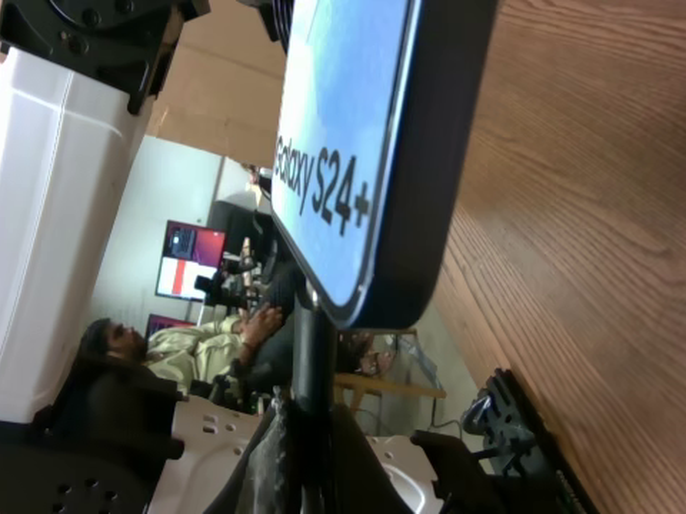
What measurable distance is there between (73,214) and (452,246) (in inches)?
22.47

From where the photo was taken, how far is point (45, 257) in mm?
213

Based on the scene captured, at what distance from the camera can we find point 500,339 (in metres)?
0.56

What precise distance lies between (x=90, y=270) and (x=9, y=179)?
55 mm

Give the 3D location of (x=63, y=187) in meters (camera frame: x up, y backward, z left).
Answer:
(0.032, -0.205, 0.127)

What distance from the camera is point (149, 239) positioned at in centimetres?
338.8

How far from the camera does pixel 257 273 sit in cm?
305.6

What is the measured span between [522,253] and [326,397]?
513mm

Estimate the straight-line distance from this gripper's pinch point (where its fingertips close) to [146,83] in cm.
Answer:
17.1

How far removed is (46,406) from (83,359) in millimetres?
43

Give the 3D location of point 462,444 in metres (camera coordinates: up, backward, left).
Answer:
(-0.158, -0.393, -0.100)

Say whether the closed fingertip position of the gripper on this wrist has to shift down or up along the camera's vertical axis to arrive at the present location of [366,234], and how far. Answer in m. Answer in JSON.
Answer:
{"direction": "up", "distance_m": 0.036}

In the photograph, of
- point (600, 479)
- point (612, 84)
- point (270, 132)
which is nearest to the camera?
point (600, 479)

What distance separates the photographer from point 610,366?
16.29 inches

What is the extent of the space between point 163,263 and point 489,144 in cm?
267.5

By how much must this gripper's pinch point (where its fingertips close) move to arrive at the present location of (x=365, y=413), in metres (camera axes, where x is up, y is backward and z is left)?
(-0.886, -2.640, -0.133)

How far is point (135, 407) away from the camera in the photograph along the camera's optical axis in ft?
0.90

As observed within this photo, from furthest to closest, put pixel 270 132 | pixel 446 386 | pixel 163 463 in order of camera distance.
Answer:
pixel 446 386 → pixel 270 132 → pixel 163 463

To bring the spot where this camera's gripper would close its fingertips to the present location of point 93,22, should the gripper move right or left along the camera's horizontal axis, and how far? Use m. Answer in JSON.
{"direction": "left", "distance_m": 0.098}

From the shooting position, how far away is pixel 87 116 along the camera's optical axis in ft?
0.65

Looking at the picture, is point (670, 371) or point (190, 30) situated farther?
point (190, 30)

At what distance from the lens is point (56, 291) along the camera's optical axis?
220mm

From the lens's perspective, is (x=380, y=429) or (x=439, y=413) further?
(x=380, y=429)

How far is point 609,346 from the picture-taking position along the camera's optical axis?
419mm

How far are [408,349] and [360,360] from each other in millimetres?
312

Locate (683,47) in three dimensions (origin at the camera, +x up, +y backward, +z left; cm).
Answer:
(18.1, -40.9, -29.5)

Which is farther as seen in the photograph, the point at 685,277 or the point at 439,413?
the point at 439,413
